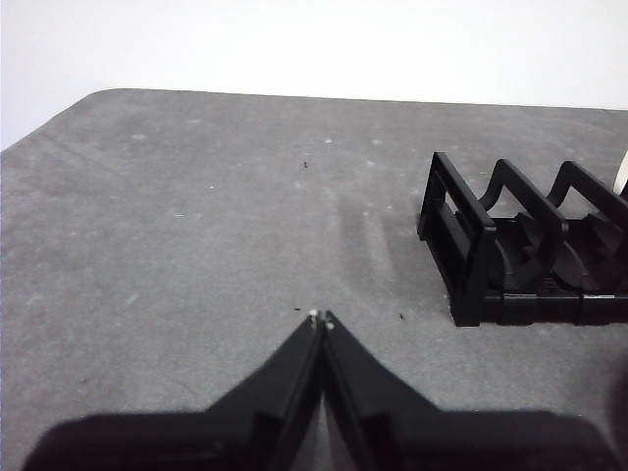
Which one's further back, pixel <361, 24> or pixel <455, 173>? Answer in a sentence.
Between pixel <455, 173> and pixel <361, 24>, the one that lies farther from the camera is pixel <361, 24>.

Give the 3D distance separating pixel <307, 171> and pixel <577, 17>. Use centimeters. Answer in a sentence.
The Euclidean distance from pixel <307, 171> to pixel <577, 17> measures 51.6cm.

Who is nearer to the camera, pixel <307, 171> or pixel <125, 103>? Answer in a sentence.
When pixel <307, 171> and pixel <125, 103> are compared by distance to the camera, the closer is pixel <307, 171>.

How far is pixel <124, 323> from where the picture was taken (centimeters)? Answer in a sentence.
From where the picture was taken, pixel <124, 323> is about 29.0cm away.

Please report the distance between the lens and pixel <14, 171>. Use centimeters. Answer in a sentence.
The camera is separated from pixel <14, 171> by 46.2cm.

Work out how far pixel <14, 171> is from pixel <125, 103>. Use centimeters. Answer in a sentence.
The distance of pixel <14, 171> from pixel <125, 103> is about 24.5cm.

Roughly how far is pixel <361, 24> from pixel <124, 323> in the actual scene (centimeters)? Answer in a sentence.
The actual distance between pixel <361, 24> and pixel <124, 323> is close to 58.4cm.

